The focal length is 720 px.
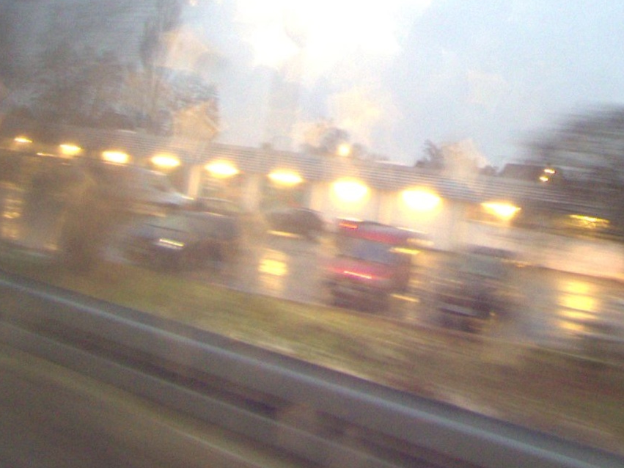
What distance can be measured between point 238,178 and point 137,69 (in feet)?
134

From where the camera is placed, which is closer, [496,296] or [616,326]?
[496,296]

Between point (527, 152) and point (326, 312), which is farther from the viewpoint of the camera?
point (326, 312)

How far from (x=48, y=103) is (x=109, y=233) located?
860 centimetres

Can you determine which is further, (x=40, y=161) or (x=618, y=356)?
(x=618, y=356)

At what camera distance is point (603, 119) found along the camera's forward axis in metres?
13.7

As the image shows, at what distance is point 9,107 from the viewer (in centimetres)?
927

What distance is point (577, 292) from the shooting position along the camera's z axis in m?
40.0

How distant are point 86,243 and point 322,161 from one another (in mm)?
30106

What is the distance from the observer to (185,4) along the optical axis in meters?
10.6

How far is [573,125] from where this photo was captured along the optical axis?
13743mm

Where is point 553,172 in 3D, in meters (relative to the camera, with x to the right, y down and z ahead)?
(5.09, -1.24, 14.80)

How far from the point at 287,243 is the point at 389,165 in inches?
632

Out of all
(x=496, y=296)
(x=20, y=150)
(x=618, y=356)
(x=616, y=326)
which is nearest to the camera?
(x=20, y=150)

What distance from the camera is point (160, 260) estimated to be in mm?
18774

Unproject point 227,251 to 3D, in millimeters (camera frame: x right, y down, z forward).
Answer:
(-2344, 441, 20778)

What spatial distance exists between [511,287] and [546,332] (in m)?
2.93

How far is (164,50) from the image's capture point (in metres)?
10.4

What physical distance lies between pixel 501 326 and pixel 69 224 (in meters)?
10.4

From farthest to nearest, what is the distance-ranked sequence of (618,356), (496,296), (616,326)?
(616,326) > (496,296) > (618,356)

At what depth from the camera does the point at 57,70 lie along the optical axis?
9900mm

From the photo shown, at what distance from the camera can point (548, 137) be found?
14330mm

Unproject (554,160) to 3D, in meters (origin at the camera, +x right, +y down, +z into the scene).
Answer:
(5.20, -1.50, 15.05)
